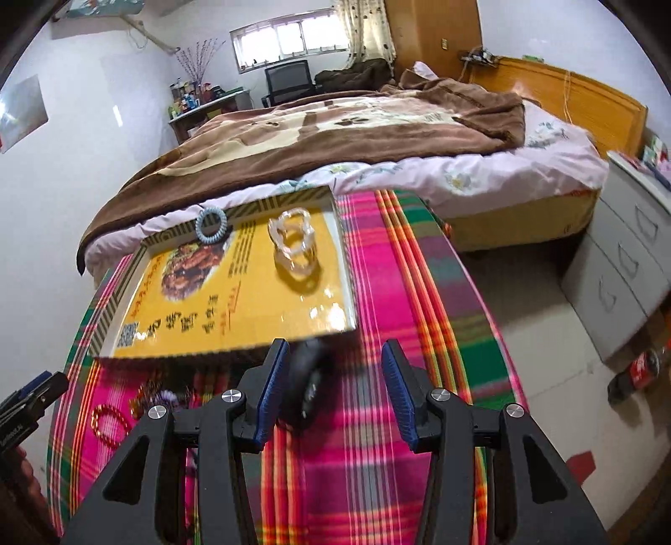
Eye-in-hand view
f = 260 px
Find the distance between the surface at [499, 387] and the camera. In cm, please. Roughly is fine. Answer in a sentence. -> From the viewpoint of this photo, the surface at [499, 387] is 16 cm away.
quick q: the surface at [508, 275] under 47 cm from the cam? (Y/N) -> N
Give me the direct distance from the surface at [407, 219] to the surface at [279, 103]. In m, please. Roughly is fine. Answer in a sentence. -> Measured in 3D, the distance from the surface at [407, 219] to the surface at [279, 103] is 2.44 m.
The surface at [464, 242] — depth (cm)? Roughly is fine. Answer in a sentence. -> The distance between the lens and the surface at [464, 242] is 60 cm.
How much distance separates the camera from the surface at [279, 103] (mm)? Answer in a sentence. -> The z-distance from the camera to the surface at [279, 103] is 2021 mm.
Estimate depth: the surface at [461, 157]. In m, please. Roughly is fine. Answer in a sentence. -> The surface at [461, 157] lies at roughly 0.55 m from the camera.
